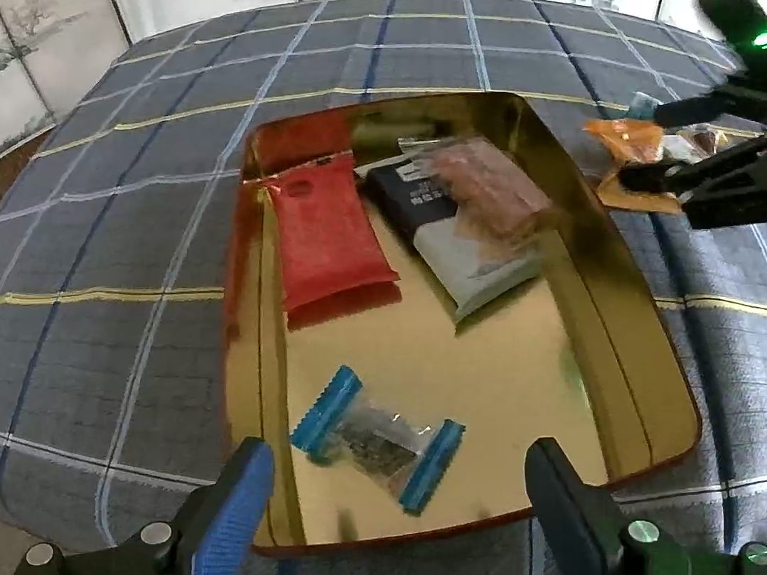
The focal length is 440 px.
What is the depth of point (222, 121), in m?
0.34
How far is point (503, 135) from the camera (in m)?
0.27
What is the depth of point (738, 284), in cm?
22.3
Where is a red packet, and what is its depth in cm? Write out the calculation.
Position in the image: (333, 266)
Edge pixels: (280, 251), (371, 227)
Size in pixels = √((371 − 280)² + (251 − 227)²) = 94 px
True size ≈ 5.2 cm
Depth = focal length × true size / size in pixels = 440 × 5.2 / 94 = 24.3 cm
